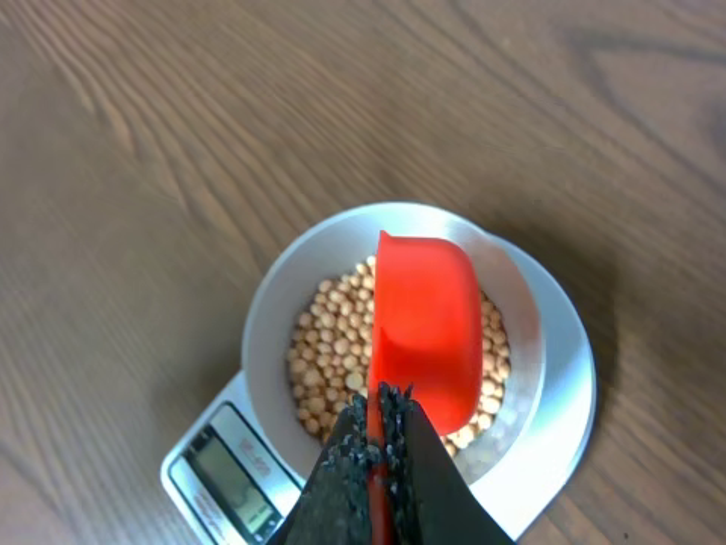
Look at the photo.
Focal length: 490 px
The range from the camera to point <263, 161> is 33.3 cm.
Looking at point <173, 389> and point <167, 65>, the camera sits closer to point <173, 389>.
Weighing point <580, 133> against point <525, 403> for camera distance, the nearer is point <525, 403>.
The depth of point <96, 435> is 30.4 cm.
Point <254, 133> sits 34.2 cm from the camera.
The vector from point <167, 65> to point <263, 161> has a length of 13.2 cm.
The distance of point <525, 403> from point <580, 133> is about 17.8 cm.
